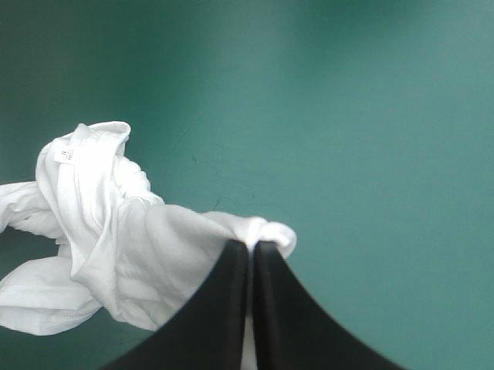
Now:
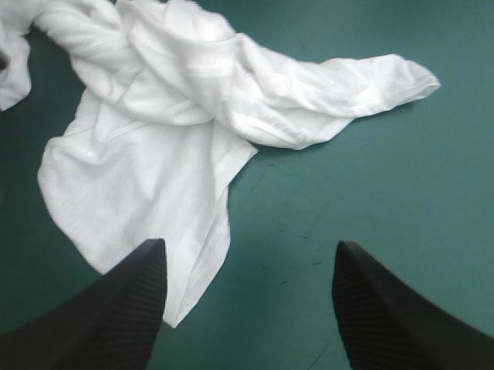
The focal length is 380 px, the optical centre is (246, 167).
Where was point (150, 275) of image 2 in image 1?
on the gripper
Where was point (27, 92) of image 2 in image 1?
out of view
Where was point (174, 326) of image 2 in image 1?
out of view
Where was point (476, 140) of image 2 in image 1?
[347, 214]
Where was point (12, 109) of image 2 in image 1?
out of view
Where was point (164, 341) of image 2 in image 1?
out of view
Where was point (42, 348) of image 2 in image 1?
on the gripper
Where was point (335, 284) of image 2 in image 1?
on the gripper
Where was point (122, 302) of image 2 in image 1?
on the gripper
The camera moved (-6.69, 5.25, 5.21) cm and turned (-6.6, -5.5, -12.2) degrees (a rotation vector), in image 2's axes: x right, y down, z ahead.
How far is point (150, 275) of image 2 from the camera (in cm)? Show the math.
Match in image 1: it moves with the camera, so can't triangulate
Depth ≈ 10.3 cm
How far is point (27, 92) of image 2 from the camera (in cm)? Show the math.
Match in image 1: out of view, so can't triangulate
Depth ≈ 34.3 cm
